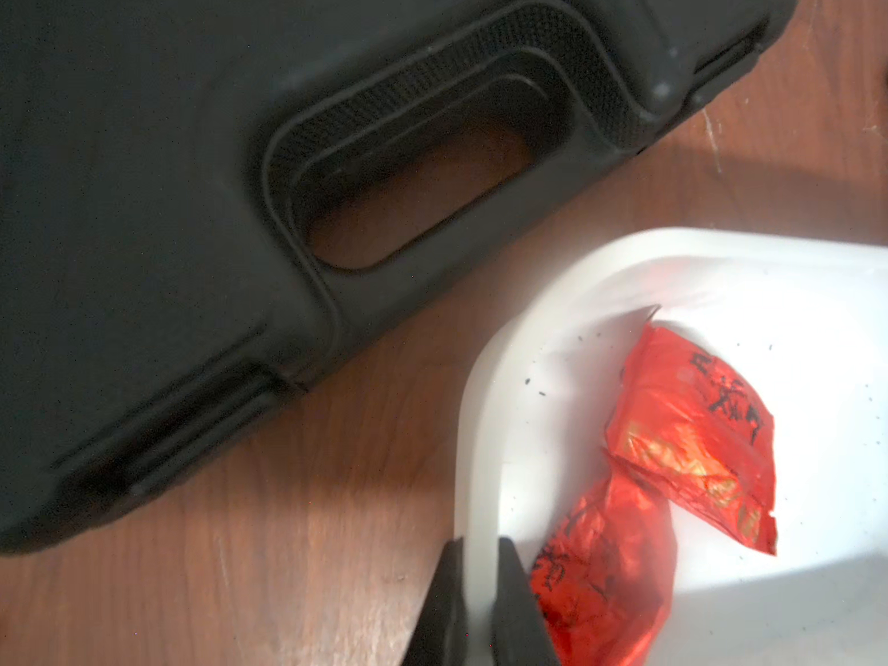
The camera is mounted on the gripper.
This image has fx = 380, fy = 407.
Question: In the robot's wrist image, does the tool tip move up or down to aim at the black case at x=163, y=119?
Answer: Up.

Question: Need to know: does aligning with the white storage box at x=883, y=347 require a leftward move of the jaws? (Y/N)
Answer: N.

Question: Must the end effector translate rightward to align with the black case at x=163, y=119? (Y/N)
Answer: N.

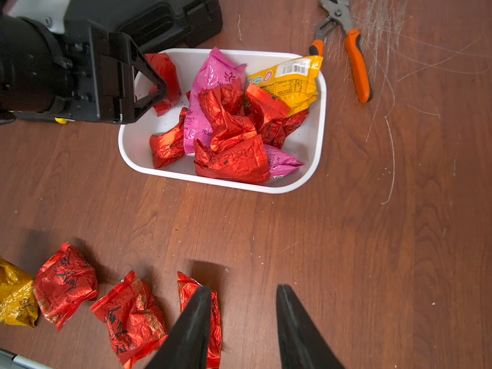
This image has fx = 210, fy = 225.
Question: In the robot's wrist image, does the tool tip move up or down to aim at the pliers at x=333, y=19?
Answer: Up.

Question: Need to know: does aligning with the white storage box at x=303, y=145 require a leftward move of the jaws? (Y/N)
Answer: N.

Question: Must the end effector translate rightward to align with the pliers at x=333, y=19? (Y/N)
Answer: Y.

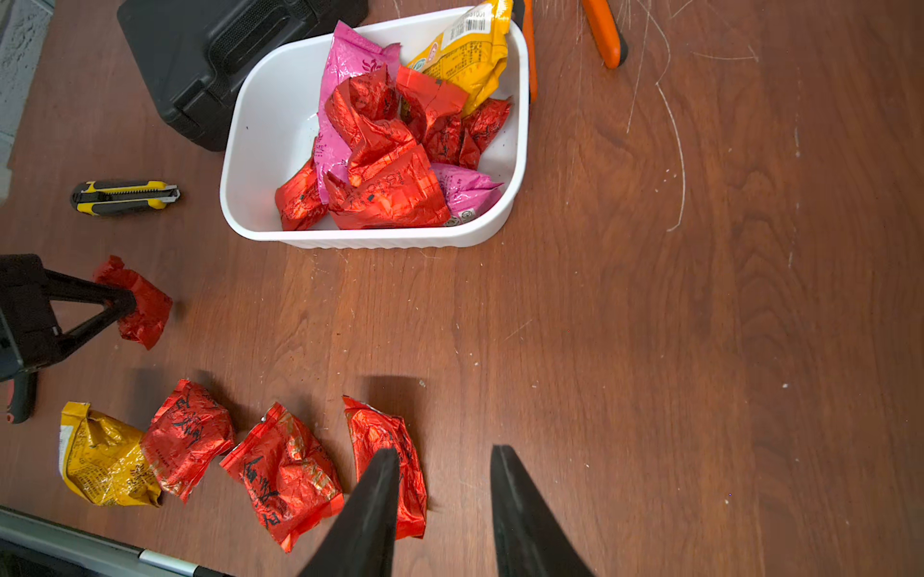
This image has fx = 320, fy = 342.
Question: In the robot's wrist image, does the tool tip move up or down to aim at the white storage box at x=274, y=125?
Answer: Up.

Question: Need to know: does aligning with the white storage box at x=274, y=125 require a leftward move of the jaws? (Y/N)
Answer: Y.

Question: Must the end effector translate rightward to align with the yellow bag at x=104, y=465? (Y/N)
Answer: N.

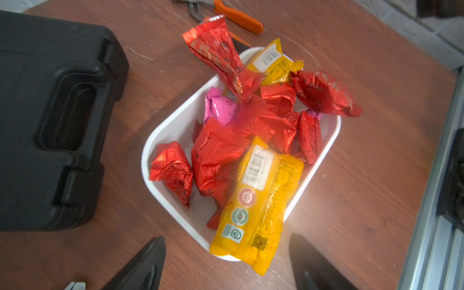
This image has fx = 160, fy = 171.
Question: In the robot's wrist image, does the tool tip move up or down to aim at the white storage box at x=174, y=129?
Answer: Up.

Question: Need to know: does aligning with the red bag at x=171, y=168 require a leftward move of the jaws? (Y/N)
Answer: Y.

Question: Must the end effector translate rightward to align with the white storage box at x=174, y=129? (Y/N)
Answer: N.

